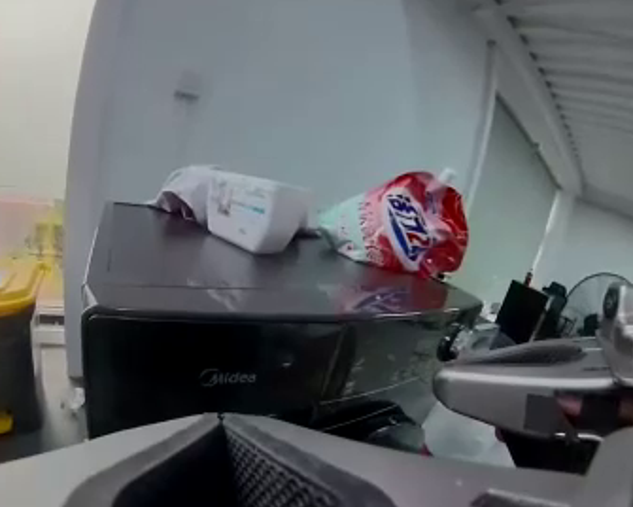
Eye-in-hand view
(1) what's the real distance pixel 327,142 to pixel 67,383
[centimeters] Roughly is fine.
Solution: 154
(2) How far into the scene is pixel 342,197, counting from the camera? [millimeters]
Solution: 1388
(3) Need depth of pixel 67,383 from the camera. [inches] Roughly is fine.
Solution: 31
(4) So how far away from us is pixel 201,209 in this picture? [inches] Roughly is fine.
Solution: 16
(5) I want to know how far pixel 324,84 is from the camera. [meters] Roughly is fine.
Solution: 1.18
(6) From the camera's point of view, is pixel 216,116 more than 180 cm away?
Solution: No
